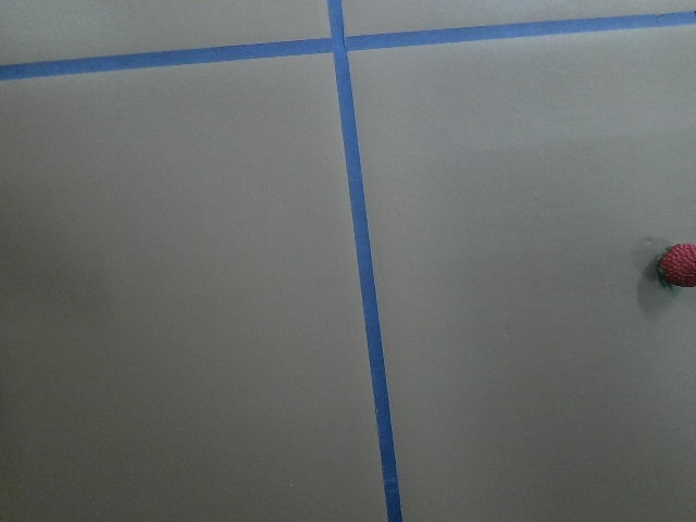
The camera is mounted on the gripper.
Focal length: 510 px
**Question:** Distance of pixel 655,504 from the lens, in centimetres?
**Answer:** Roughly 35.7 centimetres from the viewpoint.

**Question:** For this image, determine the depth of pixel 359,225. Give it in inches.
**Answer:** Depth: 13.5 inches.

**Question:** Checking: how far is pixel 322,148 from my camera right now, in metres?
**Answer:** Roughly 0.341 metres.

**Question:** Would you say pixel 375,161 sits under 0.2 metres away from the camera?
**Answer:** no

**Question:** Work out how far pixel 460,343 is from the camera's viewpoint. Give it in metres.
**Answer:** Pixel 460,343 sits about 0.347 metres away.

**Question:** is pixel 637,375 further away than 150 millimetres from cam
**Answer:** yes

